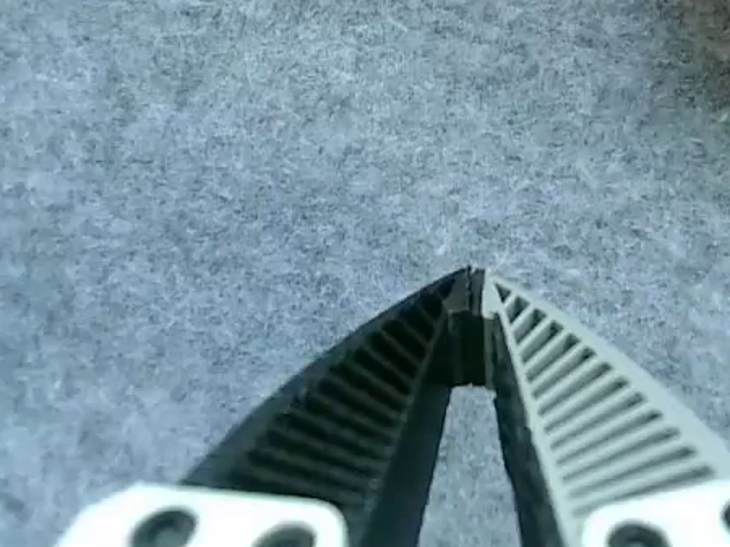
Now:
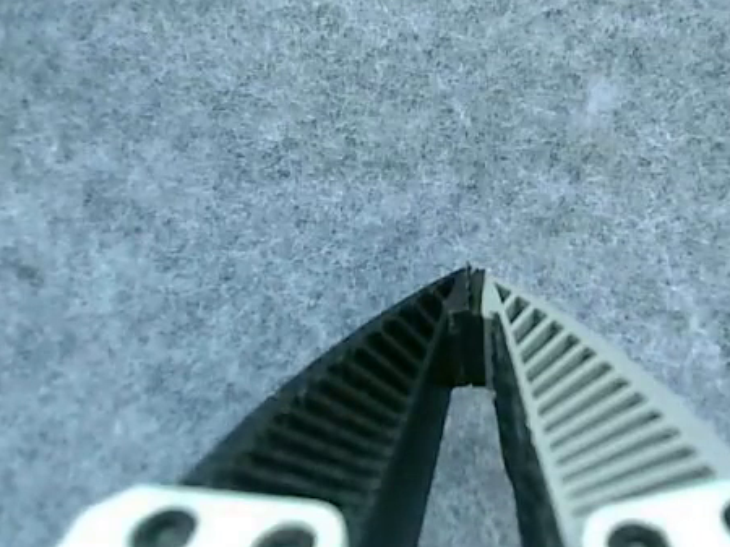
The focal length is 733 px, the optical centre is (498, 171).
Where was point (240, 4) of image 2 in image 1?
[253, 268]
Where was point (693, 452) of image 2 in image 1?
on the gripper
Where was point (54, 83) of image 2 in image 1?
[70, 326]
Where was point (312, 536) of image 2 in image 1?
on the gripper
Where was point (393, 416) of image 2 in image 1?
on the gripper
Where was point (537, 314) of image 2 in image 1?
on the gripper
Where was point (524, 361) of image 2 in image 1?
on the gripper
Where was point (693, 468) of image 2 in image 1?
on the gripper
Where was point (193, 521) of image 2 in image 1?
on the gripper
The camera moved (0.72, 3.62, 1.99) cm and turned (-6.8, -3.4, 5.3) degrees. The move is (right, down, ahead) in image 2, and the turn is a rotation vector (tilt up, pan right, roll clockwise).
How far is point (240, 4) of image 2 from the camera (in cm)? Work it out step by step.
Same point in image 1: (253, 268)
Lens distortion: small
With the camera's turn undone = (253, 268) rotated by (6.8, 3.4, -5.3) degrees = (308, 199)
Parallax in y = 199 - 4 = 195 px
Pixels from centre = 199 - 171 = 28 px
Depth = (focal length · move down - pixels from centre · move ahead) / parallax = (733 · 3.62 - 28 · 1.99) / 195 = (2653.46 - 55.72) / 195 = 2597.74 / 195 = 13.3 cm
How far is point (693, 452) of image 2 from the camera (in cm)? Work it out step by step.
Same point in image 1: it moves with the camera, so can't triangulate
Depth by eye ≈ 8.5 cm
